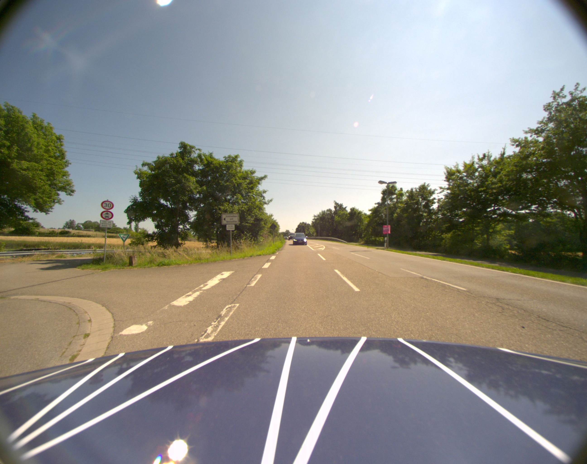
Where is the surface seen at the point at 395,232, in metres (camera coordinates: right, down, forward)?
(13.71, -0.21, 28.11)

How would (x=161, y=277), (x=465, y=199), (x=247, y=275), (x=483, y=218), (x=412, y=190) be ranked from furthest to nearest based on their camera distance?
1. (x=412, y=190)
2. (x=465, y=199)
3. (x=483, y=218)
4. (x=161, y=277)
5. (x=247, y=275)

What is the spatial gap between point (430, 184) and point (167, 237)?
1080 inches

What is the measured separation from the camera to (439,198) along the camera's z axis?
21783 mm

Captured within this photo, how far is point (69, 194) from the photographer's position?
17.4 metres

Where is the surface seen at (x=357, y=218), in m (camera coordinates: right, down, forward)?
(13.65, -3.52, 44.62)

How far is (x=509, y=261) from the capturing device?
1280 cm

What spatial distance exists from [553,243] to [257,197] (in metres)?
21.4

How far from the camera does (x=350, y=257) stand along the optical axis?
12.9 metres

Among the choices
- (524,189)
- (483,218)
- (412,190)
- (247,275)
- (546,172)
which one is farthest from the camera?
(412,190)

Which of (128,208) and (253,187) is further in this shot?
(253,187)

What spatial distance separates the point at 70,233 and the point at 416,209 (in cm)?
9174

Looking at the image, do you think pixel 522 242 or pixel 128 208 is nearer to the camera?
pixel 522 242

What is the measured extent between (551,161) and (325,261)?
1280cm

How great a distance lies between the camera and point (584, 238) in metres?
11.2

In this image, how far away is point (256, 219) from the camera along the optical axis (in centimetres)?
1916

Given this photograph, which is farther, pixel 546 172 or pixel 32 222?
pixel 32 222

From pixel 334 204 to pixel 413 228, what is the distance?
39.0m

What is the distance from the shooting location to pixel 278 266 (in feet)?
32.9

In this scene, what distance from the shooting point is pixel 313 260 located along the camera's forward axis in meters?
11.8

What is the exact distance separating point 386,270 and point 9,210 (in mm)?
25755

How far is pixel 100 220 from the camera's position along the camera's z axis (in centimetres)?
1271

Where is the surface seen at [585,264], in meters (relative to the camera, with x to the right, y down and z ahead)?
(13.52, 1.43, 9.59)
